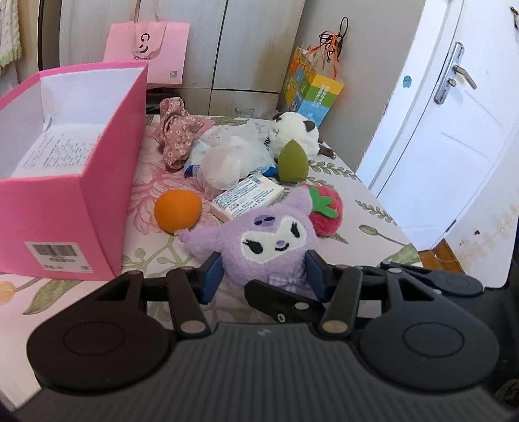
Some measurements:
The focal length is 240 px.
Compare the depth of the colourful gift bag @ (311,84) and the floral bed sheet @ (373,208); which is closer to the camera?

The floral bed sheet

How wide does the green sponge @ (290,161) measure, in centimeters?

4.0 centimeters

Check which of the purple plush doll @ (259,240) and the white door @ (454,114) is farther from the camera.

The white door

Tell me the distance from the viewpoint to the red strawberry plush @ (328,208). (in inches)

9.7 inches

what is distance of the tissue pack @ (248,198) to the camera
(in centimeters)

24.9 centimeters

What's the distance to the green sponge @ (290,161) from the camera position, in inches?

11.7 inches

